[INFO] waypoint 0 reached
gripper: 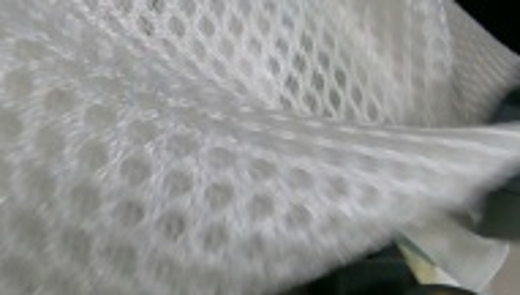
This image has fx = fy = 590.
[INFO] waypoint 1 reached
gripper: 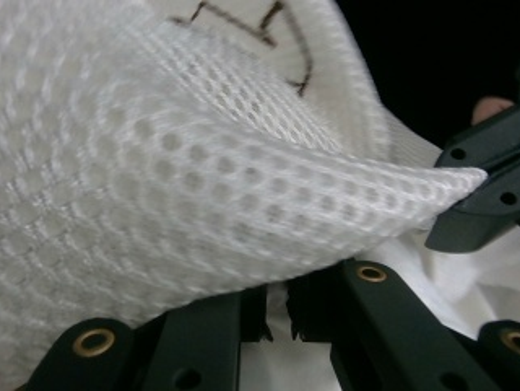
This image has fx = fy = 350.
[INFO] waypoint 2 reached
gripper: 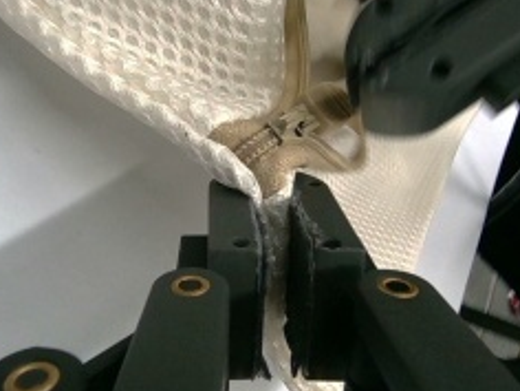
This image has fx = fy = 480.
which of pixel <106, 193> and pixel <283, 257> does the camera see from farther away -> pixel <106, 193>
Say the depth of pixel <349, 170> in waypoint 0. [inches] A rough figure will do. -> 3
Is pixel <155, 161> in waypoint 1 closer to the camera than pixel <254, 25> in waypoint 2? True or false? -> True.
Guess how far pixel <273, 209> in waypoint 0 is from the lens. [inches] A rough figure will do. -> 3
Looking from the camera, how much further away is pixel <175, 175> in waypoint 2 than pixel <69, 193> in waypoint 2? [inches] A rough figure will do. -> 1
